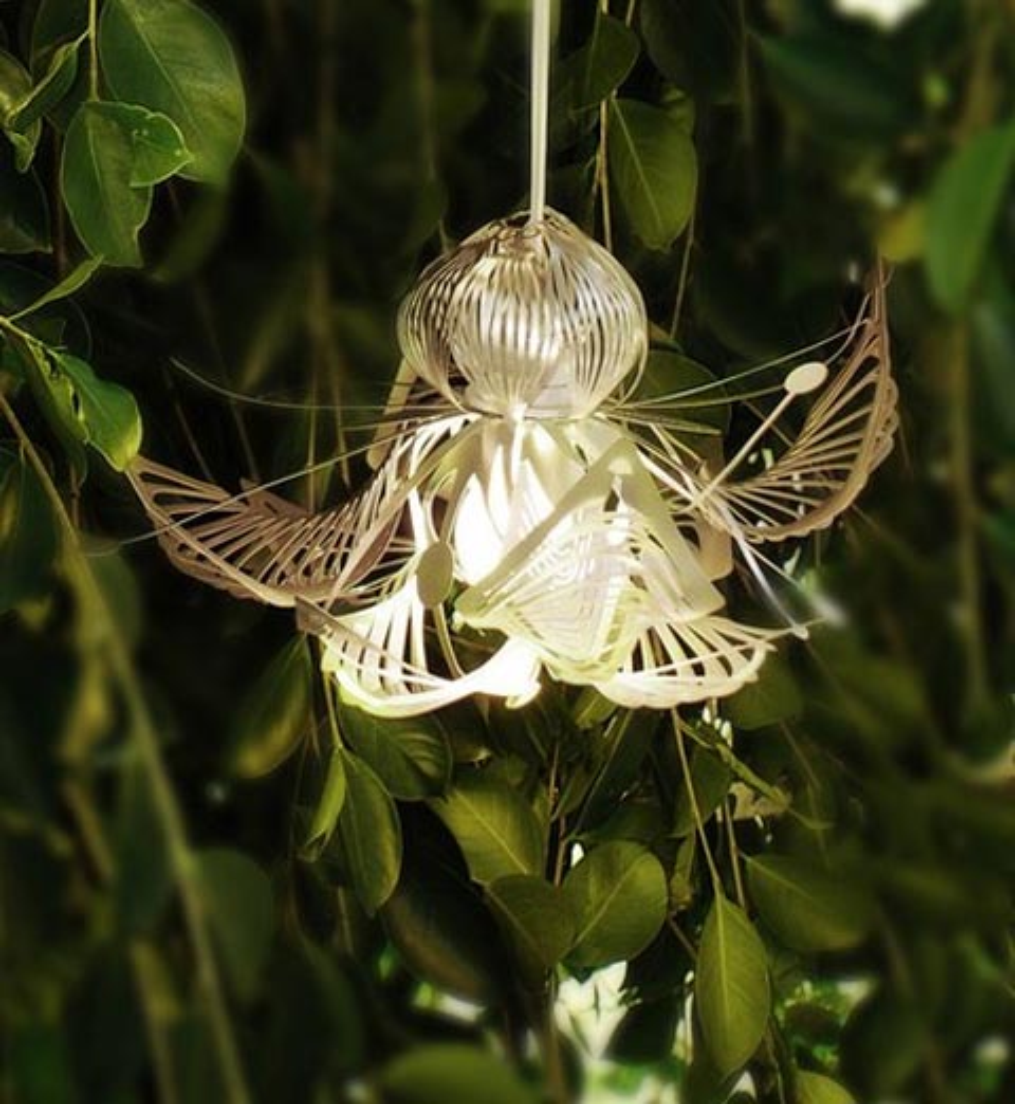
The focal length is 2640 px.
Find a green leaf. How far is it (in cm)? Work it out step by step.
Position in the image: (730, 986)
Edge pixels: (724, 897), (732, 1071)
Size in the image = sqrt((732 - 724)**2 + (1071 - 897)**2) = 174 px
Physical size ~ 7.2 cm
Distance = focal length * physical size / size in the image = 2640 * 7.2 / 174 = 109.2 cm
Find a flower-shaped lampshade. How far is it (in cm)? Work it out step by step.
Position in the image: (544, 498)
Edge pixels: (182, 567), (893, 421)
Size in the image = sqrt((893 - 182)**2 + (567 - 421)**2) = 726 px
Physical size ~ 25.0 cm
Distance = focal length * physical size / size in the image = 2640 * 25.0 / 726 = 90.9 cm
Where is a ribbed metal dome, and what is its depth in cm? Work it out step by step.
Position in the image: (525, 320)
Edge pixels: (398, 322), (646, 320)
Size in the image = sqrt((646 - 398)**2 + (322 - 320)**2) = 248 px
Physical size ~ 8.5 cm
Distance = focal length * physical size / size in the image = 2640 * 8.5 / 248 = 90.5 cm
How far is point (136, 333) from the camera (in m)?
1.017
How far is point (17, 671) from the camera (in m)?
0.575
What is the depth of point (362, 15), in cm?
75.2
